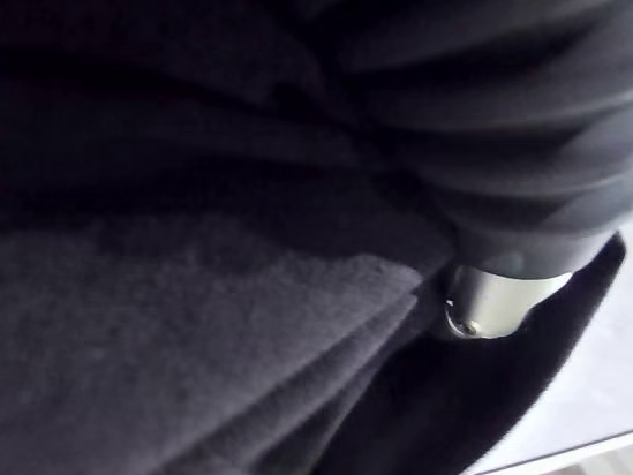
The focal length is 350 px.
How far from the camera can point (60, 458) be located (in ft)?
0.295

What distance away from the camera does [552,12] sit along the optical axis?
85mm

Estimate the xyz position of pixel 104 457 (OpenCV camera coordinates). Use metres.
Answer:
(-0.059, 0.061, 0.095)

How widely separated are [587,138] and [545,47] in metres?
0.029

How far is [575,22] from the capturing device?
0.086 m

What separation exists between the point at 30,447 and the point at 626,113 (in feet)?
0.608

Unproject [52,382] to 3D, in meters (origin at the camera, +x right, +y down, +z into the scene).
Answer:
(-0.074, 0.040, 0.095)

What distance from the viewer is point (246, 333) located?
104 mm

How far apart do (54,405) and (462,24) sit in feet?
0.489

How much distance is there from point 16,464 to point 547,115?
0.166 m

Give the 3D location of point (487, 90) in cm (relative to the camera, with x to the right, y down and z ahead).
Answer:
(4.7, -4.1, 9.8)

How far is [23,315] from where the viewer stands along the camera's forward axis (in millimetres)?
100

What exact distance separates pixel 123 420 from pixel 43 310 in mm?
40

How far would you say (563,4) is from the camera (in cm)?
8.4

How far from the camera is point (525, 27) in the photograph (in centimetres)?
8.8

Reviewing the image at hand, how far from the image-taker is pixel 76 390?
0.096 meters

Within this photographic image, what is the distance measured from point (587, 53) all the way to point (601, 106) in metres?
0.015

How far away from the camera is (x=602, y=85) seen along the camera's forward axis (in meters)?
0.094
